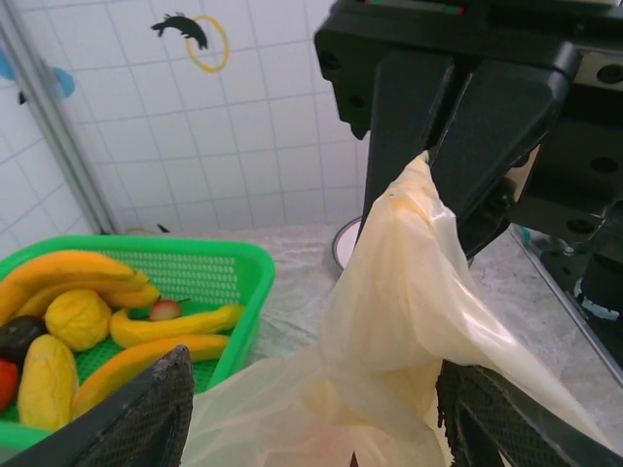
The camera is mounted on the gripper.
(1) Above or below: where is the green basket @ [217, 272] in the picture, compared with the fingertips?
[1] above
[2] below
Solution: [1]
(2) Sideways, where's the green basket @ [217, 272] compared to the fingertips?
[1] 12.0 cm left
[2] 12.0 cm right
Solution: [1]
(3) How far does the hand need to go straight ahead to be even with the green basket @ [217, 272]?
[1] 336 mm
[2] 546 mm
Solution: [1]
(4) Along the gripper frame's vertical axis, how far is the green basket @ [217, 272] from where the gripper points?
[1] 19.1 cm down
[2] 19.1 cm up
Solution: [1]
